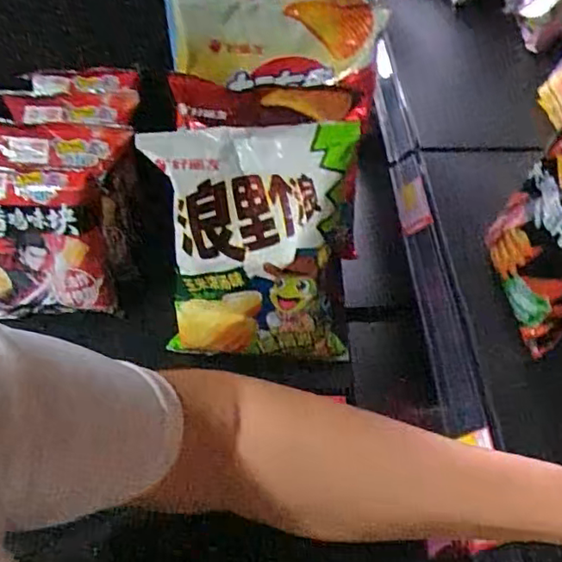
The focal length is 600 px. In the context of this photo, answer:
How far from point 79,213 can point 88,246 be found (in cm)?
3.1

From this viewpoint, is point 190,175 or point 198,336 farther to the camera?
point 198,336

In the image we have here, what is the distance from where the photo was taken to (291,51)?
0.604 metres

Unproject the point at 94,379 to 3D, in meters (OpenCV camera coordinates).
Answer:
(-0.096, 0.051, 0.309)

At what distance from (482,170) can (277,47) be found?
35.4 centimetres

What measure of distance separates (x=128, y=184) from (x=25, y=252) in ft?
0.379

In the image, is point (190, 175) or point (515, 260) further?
point (515, 260)

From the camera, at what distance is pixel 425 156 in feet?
2.651

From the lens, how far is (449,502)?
0.351 m

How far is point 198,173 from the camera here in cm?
47.0

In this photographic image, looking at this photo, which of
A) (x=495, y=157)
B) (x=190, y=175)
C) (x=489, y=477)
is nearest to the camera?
(x=489, y=477)

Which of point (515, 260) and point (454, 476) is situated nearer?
point (454, 476)

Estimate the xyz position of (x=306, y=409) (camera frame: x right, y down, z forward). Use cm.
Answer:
(1.6, 8.1, 37.8)

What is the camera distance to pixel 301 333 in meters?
0.528

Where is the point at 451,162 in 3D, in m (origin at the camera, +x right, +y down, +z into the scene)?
(0.230, -0.160, 0.813)

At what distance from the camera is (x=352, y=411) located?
0.379 m

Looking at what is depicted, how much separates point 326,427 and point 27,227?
330mm

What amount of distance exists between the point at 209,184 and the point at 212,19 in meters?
0.191

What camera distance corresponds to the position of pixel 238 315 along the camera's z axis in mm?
520

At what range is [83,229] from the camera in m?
0.535

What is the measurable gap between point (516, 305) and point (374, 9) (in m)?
0.311

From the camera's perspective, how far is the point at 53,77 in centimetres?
64.0

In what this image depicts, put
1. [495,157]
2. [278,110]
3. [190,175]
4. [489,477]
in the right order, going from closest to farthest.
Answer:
[489,477] < [190,175] < [278,110] < [495,157]
